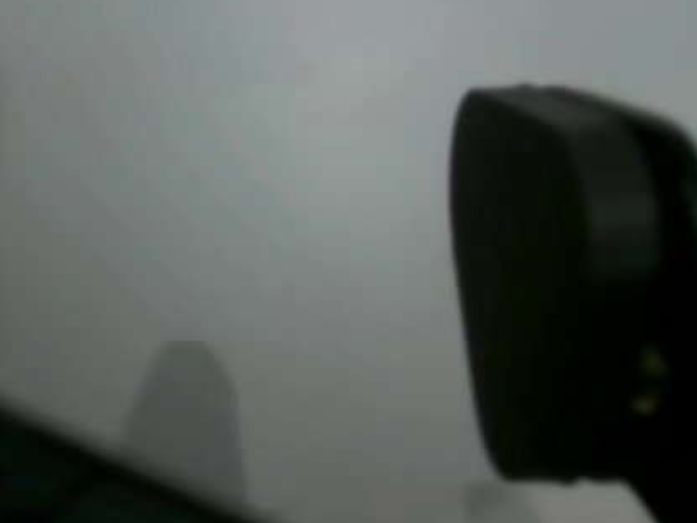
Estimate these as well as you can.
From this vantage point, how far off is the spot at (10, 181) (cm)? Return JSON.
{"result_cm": 23.5}
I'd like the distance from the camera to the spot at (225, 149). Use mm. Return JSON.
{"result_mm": 232}
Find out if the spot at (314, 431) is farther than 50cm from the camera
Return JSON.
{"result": false}
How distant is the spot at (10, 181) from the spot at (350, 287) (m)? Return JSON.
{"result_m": 0.095}
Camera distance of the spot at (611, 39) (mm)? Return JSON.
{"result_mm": 230}
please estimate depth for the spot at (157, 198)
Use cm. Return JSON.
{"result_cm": 23.0}
